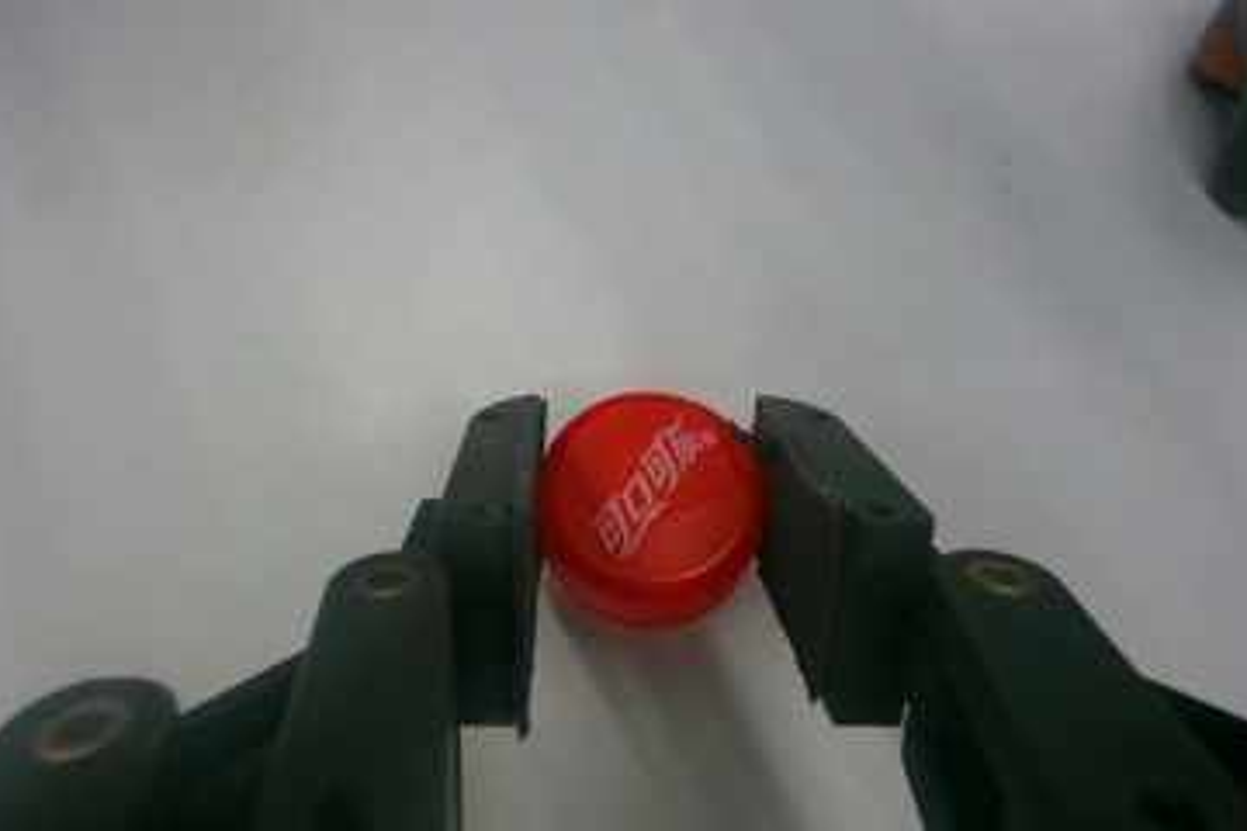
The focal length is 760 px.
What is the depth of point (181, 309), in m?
0.13
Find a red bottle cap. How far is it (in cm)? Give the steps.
Position in the image: (652, 510)
Edges: (652, 392), (652, 628)
Span in pixels = 628 - 392 = 236 px
Physical span ~ 2.6 cm
Distance from the camera = focal length * physical span / span in pixels = 760 * 2.6 / 236 = 8.4 cm
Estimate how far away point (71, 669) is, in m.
0.12
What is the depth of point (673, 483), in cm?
8.3
